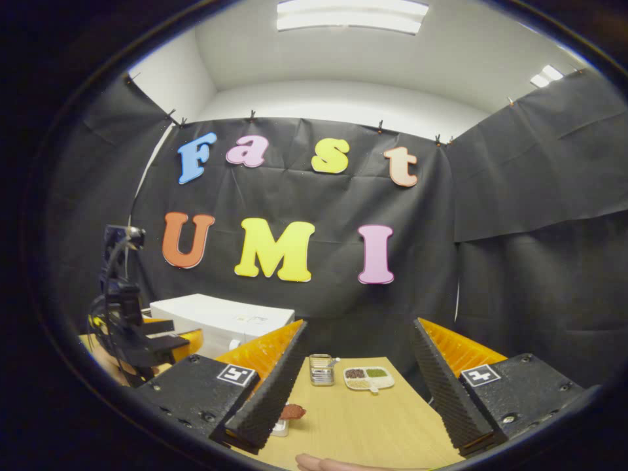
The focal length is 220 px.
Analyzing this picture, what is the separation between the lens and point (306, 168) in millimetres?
1048

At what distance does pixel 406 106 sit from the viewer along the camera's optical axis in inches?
59.30

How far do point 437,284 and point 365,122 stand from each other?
1.182 meters

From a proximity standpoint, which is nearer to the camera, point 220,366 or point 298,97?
point 220,366

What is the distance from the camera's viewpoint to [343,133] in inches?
43.46

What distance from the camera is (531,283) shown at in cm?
42.9

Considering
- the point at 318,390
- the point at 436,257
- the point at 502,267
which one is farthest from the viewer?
the point at 436,257

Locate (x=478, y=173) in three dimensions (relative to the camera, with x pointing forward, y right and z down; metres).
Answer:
(0.761, 0.795, -0.368)

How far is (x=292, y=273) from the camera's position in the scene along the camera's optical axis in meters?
0.922

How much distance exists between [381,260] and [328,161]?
0.635 meters

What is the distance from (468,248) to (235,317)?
40.50 inches

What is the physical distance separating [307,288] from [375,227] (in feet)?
1.463

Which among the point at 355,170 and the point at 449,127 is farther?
the point at 449,127

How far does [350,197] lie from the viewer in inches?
39.40

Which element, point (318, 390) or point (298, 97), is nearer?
point (318, 390)

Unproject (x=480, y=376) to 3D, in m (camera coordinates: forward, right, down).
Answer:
(0.049, 0.068, 0.072)

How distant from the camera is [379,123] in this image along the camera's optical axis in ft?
3.684

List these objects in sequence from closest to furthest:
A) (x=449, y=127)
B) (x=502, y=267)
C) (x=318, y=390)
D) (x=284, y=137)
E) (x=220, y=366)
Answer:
(x=220, y=366), (x=318, y=390), (x=502, y=267), (x=284, y=137), (x=449, y=127)

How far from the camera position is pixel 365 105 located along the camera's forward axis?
4.936ft

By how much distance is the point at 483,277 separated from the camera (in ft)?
2.230

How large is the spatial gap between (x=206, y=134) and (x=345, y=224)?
1008 mm

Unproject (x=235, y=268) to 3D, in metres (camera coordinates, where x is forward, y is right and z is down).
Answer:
(0.942, -0.381, 0.173)

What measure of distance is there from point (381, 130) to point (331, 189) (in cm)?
59.1
